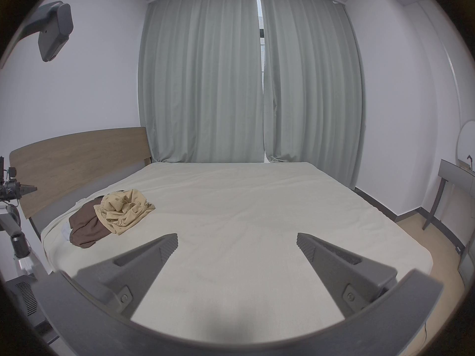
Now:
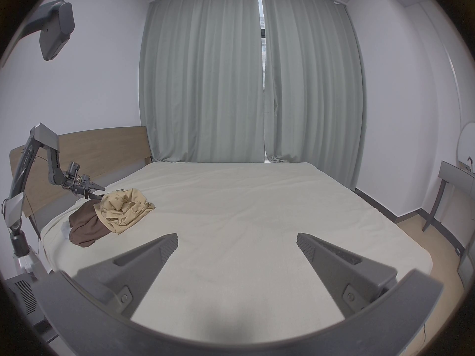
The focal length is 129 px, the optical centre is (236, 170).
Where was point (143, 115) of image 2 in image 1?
[143, 116]
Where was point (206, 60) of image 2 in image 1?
[205, 60]
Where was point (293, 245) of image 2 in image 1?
[293, 245]
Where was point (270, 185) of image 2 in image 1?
[270, 185]
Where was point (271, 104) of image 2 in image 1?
[270, 104]
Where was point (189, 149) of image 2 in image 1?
[188, 150]
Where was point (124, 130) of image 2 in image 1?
[123, 130]
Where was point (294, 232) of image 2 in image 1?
[294, 232]
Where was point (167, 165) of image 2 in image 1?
[167, 166]
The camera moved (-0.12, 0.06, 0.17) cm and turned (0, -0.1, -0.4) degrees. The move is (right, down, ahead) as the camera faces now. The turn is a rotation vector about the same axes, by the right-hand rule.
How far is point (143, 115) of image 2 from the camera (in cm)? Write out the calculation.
Match in image 1: (143, 116)
Lens distortion: too large to triangulate
Depth by eye ≈ 131.3 cm
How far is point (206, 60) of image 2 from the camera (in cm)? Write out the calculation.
Match in image 1: (205, 60)
Lens distortion: too large to triangulate
Depth by eye ≈ 111.3 cm
